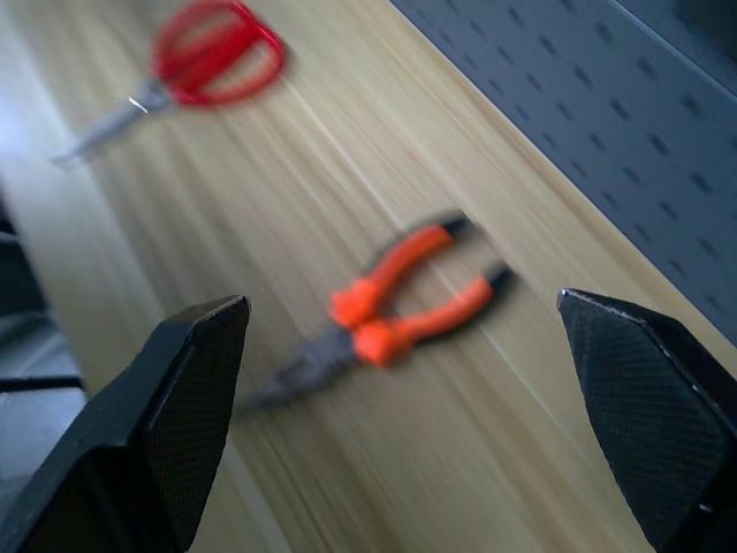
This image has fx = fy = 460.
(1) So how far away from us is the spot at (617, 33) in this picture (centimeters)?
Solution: 18.1 centimeters
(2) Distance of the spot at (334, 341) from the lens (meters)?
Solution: 0.231 meters
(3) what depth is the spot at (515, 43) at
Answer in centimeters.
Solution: 24.0 centimeters
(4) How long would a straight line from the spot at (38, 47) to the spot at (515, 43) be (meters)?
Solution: 0.328 meters
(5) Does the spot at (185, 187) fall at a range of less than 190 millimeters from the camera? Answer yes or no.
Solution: no
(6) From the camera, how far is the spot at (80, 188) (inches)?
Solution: 11.1 inches
